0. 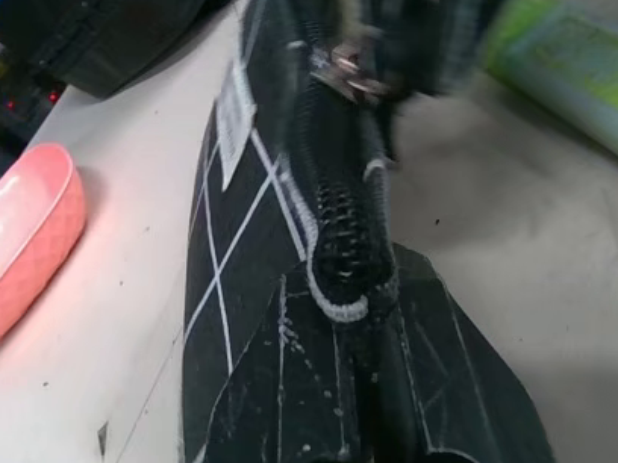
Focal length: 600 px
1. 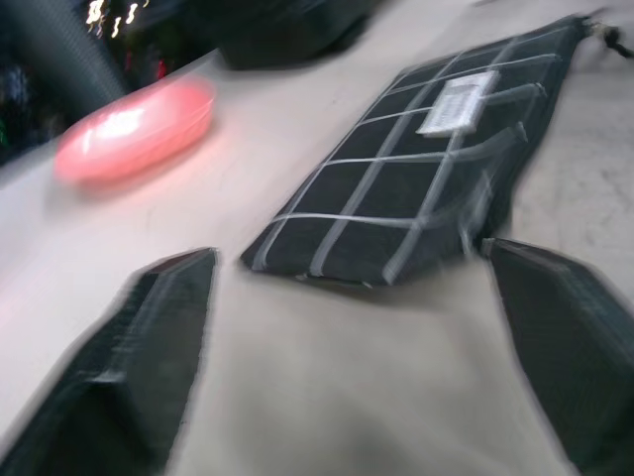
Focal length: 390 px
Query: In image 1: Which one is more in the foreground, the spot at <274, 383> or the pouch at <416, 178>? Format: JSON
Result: {"result": "spot at <274, 383>"}
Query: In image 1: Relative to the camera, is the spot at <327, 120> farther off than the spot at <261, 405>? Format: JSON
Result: {"result": true}
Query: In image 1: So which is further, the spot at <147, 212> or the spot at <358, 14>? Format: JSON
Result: {"result": "spot at <358, 14>"}
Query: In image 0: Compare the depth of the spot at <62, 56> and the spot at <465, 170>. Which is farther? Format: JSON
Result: {"result": "spot at <62, 56>"}
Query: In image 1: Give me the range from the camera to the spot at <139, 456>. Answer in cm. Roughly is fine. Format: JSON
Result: {"result_cm": 6}
